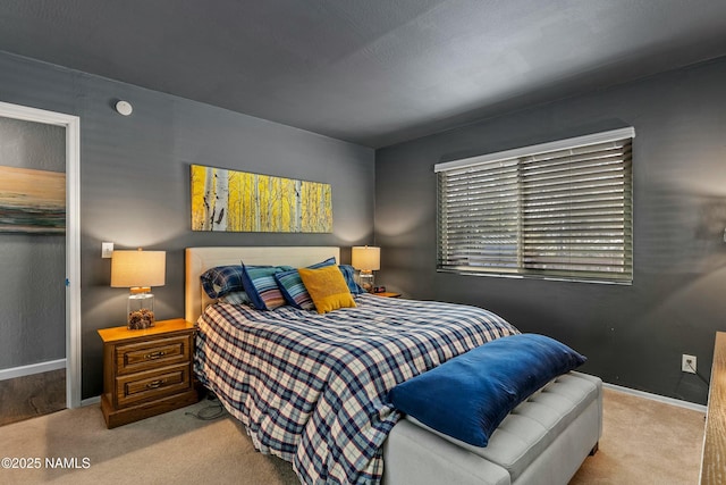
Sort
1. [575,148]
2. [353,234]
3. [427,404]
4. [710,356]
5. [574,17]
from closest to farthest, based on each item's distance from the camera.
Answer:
1. [427,404]
2. [574,17]
3. [710,356]
4. [575,148]
5. [353,234]

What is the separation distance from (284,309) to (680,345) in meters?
2.97

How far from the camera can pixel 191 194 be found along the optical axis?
329 centimetres

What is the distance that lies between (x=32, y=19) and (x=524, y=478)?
3400mm

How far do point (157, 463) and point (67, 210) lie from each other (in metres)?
1.92

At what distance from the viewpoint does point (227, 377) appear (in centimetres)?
241

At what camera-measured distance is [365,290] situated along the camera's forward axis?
14.0 feet

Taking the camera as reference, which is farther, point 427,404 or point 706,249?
point 706,249

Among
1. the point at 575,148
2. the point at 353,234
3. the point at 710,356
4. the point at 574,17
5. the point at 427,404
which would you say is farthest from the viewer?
the point at 353,234

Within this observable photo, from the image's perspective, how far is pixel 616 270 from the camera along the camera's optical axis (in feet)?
9.78

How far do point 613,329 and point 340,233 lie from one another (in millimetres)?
2892

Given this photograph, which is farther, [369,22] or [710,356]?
[710,356]

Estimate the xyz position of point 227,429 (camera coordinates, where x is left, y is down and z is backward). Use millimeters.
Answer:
(892, 1231, -2412)

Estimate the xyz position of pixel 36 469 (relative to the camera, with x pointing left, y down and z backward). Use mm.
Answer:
(1784, 1241, -2006)

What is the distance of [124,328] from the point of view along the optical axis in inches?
109

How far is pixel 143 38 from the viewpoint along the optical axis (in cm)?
227

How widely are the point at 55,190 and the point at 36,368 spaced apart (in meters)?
1.73

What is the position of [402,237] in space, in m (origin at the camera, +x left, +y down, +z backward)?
(-0.49, -0.06, -4.58)

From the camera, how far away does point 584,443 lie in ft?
6.15

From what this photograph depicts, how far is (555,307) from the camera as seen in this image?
3.29 m

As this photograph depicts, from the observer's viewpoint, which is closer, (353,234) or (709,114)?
(709,114)

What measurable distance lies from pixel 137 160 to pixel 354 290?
2.18 meters

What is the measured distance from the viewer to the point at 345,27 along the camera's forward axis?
2.17m
